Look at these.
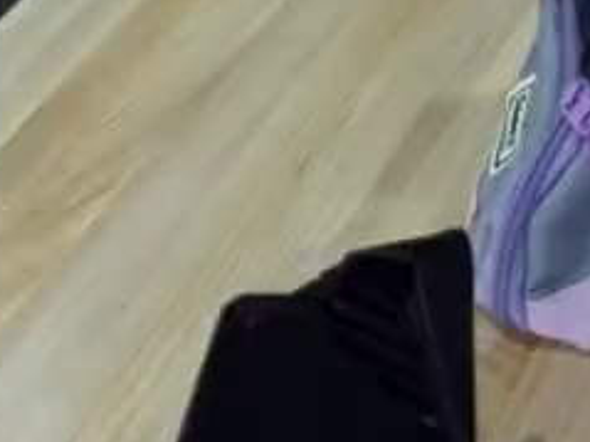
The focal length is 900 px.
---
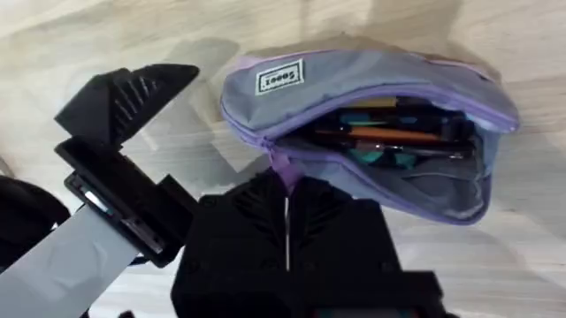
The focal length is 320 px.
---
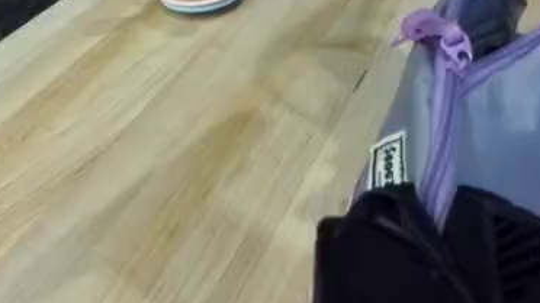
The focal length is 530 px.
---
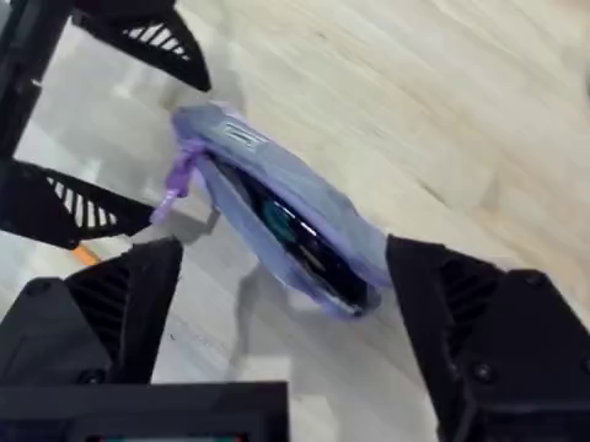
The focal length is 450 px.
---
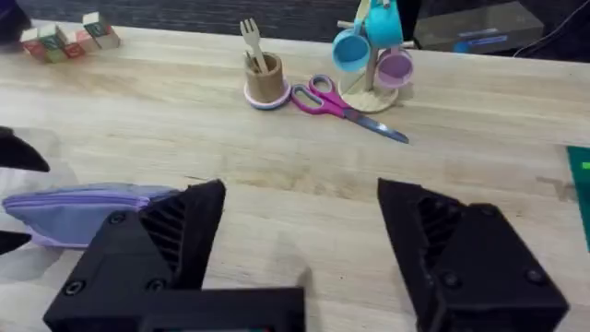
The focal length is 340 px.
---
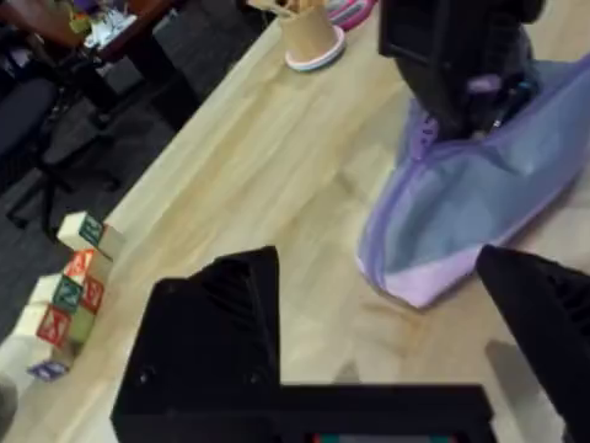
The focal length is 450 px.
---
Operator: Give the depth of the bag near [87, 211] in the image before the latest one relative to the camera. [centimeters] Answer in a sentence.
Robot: I'd say 39.5 cm.
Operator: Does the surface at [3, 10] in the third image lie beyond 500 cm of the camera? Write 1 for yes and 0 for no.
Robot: 0
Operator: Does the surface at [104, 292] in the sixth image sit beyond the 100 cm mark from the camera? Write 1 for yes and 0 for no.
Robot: 0
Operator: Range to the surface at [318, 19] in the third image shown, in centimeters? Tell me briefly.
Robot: Roughly 45.4 cm from the viewpoint.
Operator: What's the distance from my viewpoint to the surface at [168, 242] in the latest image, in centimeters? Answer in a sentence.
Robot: It's roughly 48.2 cm from the lens.
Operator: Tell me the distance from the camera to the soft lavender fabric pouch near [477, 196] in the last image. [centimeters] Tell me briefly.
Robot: 28.8 cm or so.
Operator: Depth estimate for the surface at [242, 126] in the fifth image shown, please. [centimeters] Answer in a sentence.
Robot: It's roughly 55.1 cm from the lens.
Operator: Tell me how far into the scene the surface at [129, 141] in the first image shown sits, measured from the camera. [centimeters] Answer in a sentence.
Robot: It's roughly 48.6 cm from the lens.
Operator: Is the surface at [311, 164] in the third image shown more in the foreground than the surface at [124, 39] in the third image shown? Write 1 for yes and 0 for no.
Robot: 1
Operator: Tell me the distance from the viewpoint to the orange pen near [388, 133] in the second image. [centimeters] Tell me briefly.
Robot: Somewhere near 23.5 cm.
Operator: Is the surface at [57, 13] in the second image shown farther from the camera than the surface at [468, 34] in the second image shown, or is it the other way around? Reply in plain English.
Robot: The surface at [57, 13] in the second image shown, by depth.
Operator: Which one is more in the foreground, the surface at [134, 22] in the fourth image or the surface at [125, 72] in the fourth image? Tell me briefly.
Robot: the surface at [134, 22] in the fourth image
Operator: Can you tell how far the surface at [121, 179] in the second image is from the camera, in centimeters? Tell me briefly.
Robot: Looks like 24.8 cm.
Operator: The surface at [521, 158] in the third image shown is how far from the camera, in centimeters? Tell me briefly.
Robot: About 21.5 cm.
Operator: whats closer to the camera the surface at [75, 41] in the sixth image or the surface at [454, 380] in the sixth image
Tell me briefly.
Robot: The surface at [454, 380] in the sixth image, it seems.
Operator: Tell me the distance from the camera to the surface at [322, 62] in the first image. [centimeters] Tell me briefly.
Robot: Roughly 46.9 cm from the viewpoint.
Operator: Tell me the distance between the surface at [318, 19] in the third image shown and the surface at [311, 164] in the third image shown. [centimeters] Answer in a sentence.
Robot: I get 17.5 cm.
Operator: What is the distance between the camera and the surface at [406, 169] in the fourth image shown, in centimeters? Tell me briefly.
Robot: About 39.9 cm from the camera.
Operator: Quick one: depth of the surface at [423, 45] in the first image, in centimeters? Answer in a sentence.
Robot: Its depth is about 45.0 cm.
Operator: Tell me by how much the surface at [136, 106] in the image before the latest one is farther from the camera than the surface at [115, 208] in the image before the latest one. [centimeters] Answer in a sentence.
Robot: It's 19.8 cm deeper.
